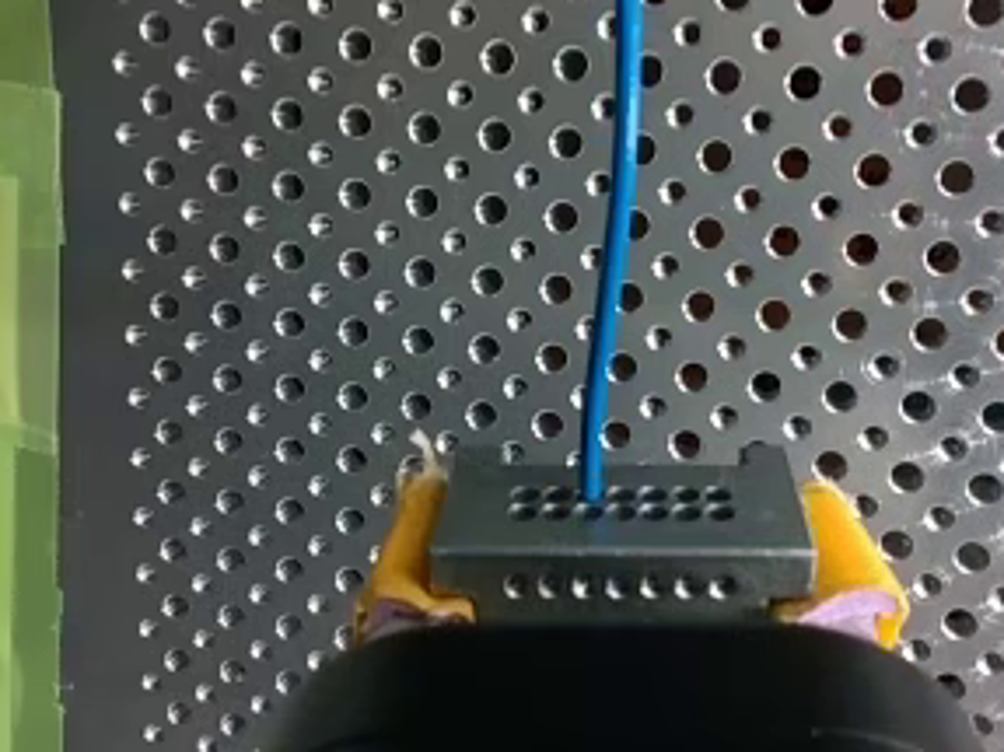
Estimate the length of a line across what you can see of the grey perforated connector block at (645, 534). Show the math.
True size ≈ 3.8 cm
Edges: (435, 537), (805, 532)
Size in the image = √((805 − 435)² + (537 − 532)²) = 370 px
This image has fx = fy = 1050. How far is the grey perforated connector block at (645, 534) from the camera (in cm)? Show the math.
Depth = focal length × true size / size in the image = 1050 × 3.8 / 370 = 10.8 cm
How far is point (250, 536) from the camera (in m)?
0.334
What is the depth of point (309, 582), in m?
0.334
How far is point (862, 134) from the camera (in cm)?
26.6
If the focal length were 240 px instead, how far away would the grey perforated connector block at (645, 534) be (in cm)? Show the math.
Depth = focal length × true size / size in the image = 240 × 3.8 / 370 = 2.5 cm
